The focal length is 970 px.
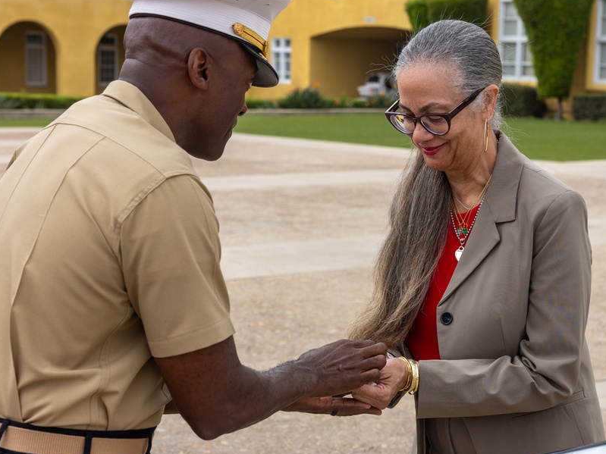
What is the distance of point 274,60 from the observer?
45701 millimetres

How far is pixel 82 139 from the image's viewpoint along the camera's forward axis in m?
1.82

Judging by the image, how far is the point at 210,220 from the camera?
1.79 m

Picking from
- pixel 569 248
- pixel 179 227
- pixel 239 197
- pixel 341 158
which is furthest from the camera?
pixel 341 158

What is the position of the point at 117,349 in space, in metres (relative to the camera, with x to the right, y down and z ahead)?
(-0.35, 0.23, 1.83)

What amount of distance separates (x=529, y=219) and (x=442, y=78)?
0.42 m

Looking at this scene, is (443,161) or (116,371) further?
(443,161)

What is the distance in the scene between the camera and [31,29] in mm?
43909

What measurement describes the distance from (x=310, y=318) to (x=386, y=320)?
4.11 m

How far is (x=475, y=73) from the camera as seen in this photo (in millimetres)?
2490

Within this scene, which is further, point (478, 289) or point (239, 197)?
point (239, 197)

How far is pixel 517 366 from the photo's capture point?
2.37 m

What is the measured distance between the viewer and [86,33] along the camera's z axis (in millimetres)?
40622

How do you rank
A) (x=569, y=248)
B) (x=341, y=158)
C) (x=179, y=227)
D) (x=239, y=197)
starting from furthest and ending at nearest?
(x=341, y=158)
(x=239, y=197)
(x=569, y=248)
(x=179, y=227)

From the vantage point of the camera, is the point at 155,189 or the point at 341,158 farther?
the point at 341,158

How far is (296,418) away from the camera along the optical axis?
5.00 metres

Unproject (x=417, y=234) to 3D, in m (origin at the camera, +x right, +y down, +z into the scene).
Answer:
(0.32, 0.02, 2.71)

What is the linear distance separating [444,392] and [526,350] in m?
0.23

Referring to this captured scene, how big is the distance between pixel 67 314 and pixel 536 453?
4.26ft

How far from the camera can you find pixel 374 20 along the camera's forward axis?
4077 centimetres

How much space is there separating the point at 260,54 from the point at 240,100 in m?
0.13

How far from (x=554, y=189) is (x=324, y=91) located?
1678 inches

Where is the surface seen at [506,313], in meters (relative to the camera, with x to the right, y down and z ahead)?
(0.51, 0.22, 2.42)
